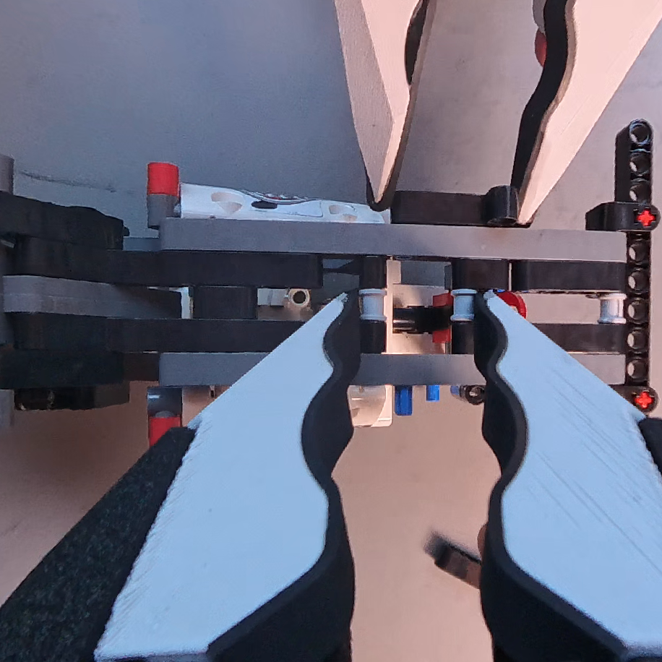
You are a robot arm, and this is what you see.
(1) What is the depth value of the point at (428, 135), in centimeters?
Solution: Approximately 21.7 centimeters.
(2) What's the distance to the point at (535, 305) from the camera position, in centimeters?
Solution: Roughly 20.3 centimeters.
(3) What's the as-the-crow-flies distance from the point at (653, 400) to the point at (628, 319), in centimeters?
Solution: Around 2.3 centimeters.
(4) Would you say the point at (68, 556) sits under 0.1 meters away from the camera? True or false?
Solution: true
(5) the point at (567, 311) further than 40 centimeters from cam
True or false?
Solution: false
